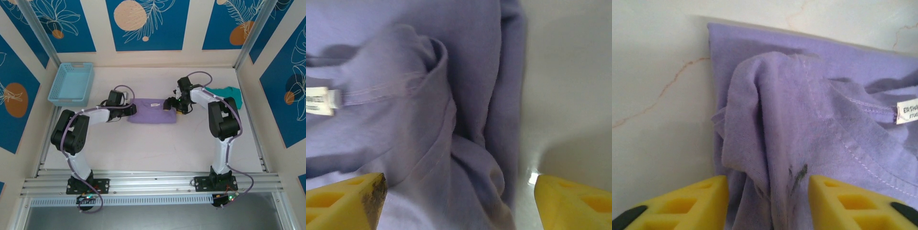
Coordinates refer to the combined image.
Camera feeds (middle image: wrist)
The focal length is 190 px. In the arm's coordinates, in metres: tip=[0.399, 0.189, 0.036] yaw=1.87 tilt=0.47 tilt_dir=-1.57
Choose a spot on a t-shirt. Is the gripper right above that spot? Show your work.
T-shirt: pixel (464, 158)
Going straight down, the gripper lands at: (460, 182)
Offset right in the picture ≈ 0.000 m
Offset up in the picture ≈ 0.014 m
Picture right, in the arm's axes = (cos(yaw), sin(yaw)) = (cos(1.87), sin(1.87)) = (-0.295, 0.956)
Picture up, in the arm's axes = (-sin(yaw), cos(yaw)) = (-0.956, -0.295)
Move = offset right · picture right + offset up · picture up = 0.000 · (-0.295, 0.956) + 0.014 · (-0.956, -0.295) = (-0.013, -0.004) m
New position = tip + move = (0.399, 0.189) + (-0.013, -0.004) = (0.386, 0.185) m
Length of the move = √((-0.013)² + (-0.004)²) = 0.014 m
Lined up (within 0.02 m)? 0.014 < 0.02, so yes
